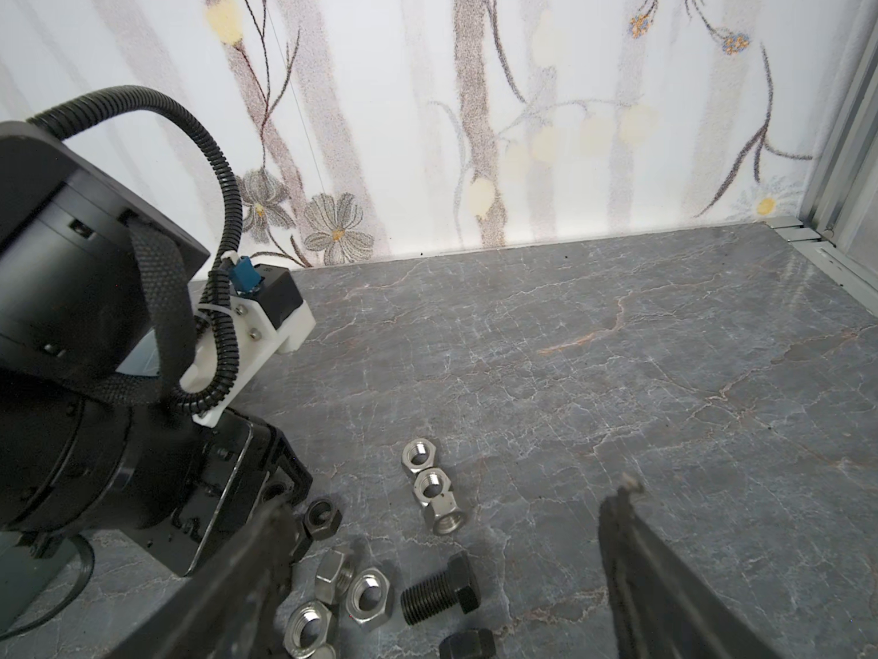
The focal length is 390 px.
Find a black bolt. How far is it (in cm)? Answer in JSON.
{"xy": [450, 586], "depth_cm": 20.6}
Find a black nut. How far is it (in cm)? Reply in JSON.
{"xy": [324, 517], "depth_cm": 26.3}
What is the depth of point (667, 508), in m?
0.232
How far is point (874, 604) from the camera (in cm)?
18.5
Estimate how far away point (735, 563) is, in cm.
20.7
